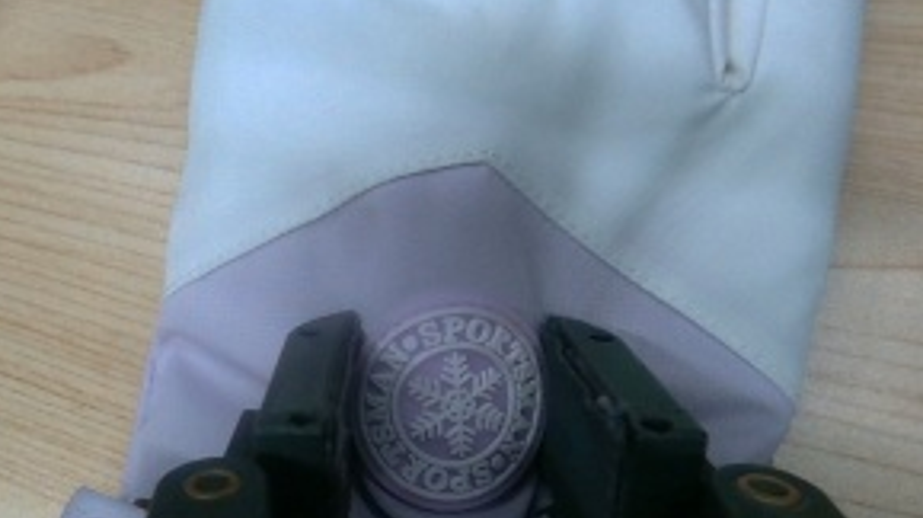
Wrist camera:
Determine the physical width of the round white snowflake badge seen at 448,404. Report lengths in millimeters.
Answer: 23
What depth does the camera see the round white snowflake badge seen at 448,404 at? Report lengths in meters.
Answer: 0.091
